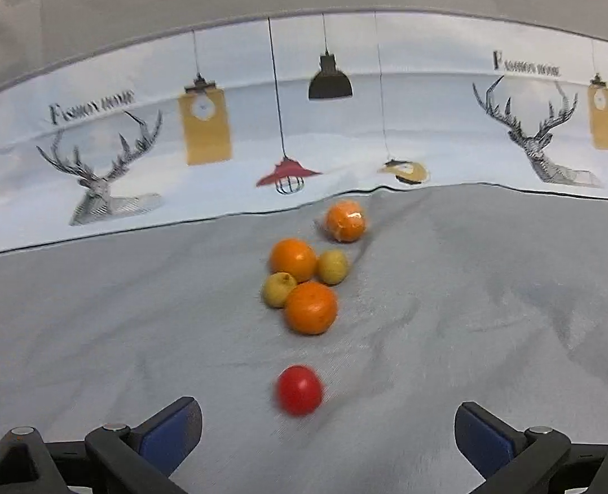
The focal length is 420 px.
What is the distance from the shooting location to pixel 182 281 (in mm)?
356

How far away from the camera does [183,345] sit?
29.5 centimetres

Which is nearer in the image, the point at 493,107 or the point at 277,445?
the point at 277,445

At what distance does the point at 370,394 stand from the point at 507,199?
30.5 cm

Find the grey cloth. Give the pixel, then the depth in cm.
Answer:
(559,322), 29.0 cm

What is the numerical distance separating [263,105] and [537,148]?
0.396 m

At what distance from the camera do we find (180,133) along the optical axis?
534mm

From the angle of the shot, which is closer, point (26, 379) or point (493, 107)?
point (26, 379)

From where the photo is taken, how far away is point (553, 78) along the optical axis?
1.717 feet

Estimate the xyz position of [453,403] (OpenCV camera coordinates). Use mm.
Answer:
(93, 96, 238)

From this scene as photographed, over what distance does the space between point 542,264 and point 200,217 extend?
1.143ft

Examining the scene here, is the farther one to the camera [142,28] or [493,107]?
[493,107]

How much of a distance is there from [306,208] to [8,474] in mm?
391

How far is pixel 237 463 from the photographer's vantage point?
0.214m

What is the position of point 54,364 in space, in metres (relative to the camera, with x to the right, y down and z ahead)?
(-0.199, 0.085, 0.283)

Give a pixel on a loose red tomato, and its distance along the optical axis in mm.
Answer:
[299, 389], 238 mm

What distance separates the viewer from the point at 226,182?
0.502 meters

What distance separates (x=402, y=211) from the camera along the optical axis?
41.4 cm

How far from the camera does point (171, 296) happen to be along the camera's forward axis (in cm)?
34.0
